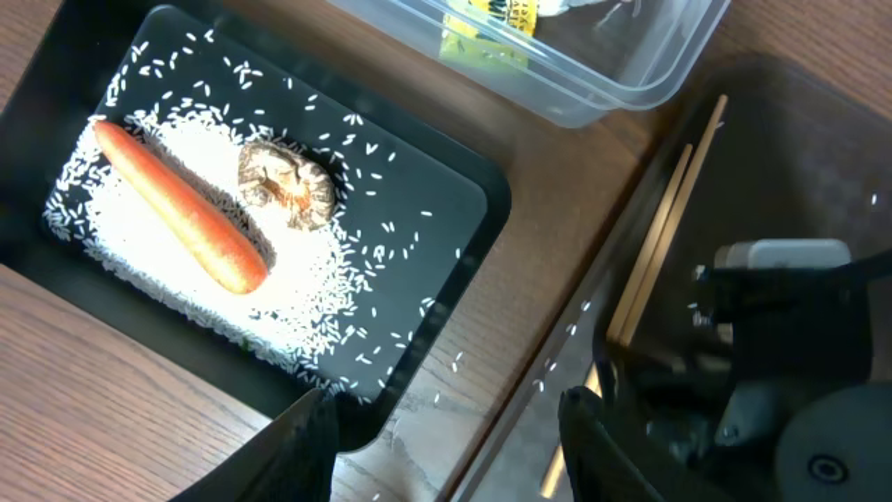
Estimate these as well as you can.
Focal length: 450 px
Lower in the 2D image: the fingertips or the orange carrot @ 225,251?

the fingertips

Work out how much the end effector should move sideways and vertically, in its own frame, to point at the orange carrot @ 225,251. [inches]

left: 5.1 inches and down: 1.7 inches

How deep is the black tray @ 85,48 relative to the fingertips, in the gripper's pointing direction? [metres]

0.222 metres

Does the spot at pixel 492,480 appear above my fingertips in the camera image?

no

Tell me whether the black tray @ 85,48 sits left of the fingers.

yes

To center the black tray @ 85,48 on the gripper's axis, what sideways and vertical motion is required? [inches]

left: 8.5 inches and up: 2.5 inches

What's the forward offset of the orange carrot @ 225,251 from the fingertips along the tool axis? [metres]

0.163 metres

